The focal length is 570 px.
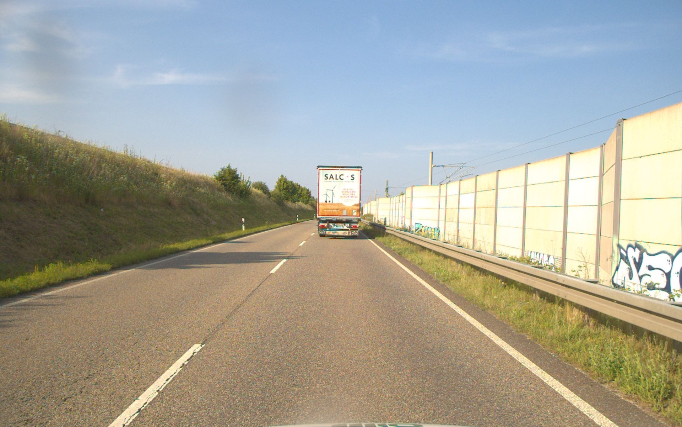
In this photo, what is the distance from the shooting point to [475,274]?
44.3ft

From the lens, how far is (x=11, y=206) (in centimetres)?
1907

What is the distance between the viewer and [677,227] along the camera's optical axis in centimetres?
1271

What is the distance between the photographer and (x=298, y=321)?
8.23 meters

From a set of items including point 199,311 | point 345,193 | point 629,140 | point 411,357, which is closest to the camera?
point 411,357

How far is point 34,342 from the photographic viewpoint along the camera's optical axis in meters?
6.61

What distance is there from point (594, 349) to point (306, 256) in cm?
1452

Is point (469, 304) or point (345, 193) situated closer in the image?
point (469, 304)

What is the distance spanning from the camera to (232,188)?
70.6 metres

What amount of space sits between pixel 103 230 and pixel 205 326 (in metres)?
17.7

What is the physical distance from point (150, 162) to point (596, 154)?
35.3m

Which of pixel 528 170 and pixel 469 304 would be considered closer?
pixel 469 304

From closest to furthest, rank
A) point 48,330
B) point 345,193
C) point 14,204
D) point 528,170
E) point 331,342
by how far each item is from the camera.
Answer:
point 331,342, point 48,330, point 14,204, point 528,170, point 345,193

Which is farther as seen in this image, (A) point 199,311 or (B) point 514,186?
(B) point 514,186

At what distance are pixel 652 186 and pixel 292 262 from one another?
32.8ft

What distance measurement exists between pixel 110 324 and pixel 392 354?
13.3ft

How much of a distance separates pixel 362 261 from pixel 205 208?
32.7m

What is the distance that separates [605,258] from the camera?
1863cm

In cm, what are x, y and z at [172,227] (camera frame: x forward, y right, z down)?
(3271, -993, 92)

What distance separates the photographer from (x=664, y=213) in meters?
13.2

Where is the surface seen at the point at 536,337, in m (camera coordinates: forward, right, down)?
(7.16, 2.37, 1.51)

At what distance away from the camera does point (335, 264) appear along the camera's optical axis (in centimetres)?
1726

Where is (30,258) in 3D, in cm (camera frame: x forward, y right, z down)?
(1621, -893, 131)
